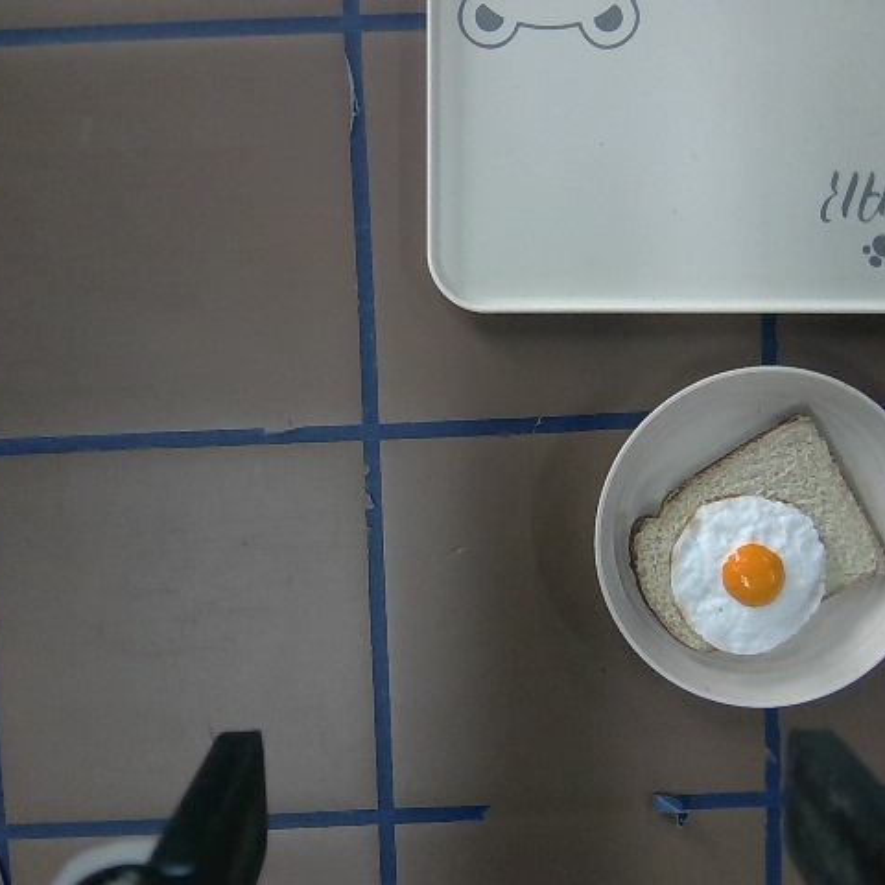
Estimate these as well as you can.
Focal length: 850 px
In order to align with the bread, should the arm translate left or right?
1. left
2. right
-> 2
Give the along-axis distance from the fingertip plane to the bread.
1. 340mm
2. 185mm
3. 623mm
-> 1
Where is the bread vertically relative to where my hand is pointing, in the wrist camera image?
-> 8mm up.
